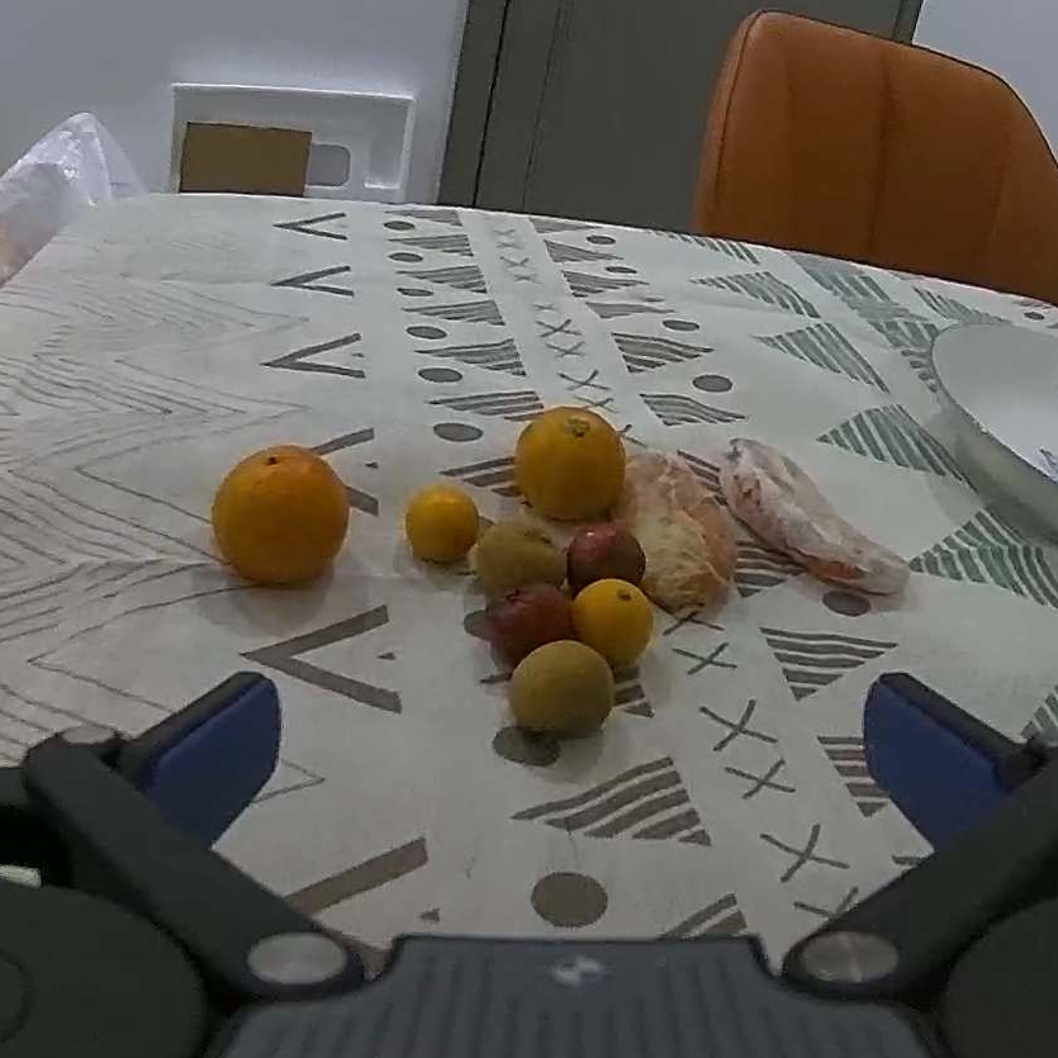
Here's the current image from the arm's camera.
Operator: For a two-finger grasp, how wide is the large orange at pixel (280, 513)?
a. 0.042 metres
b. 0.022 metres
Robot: a
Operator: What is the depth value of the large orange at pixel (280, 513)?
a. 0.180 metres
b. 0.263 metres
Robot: b
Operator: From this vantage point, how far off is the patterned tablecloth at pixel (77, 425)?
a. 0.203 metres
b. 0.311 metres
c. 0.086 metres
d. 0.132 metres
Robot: b
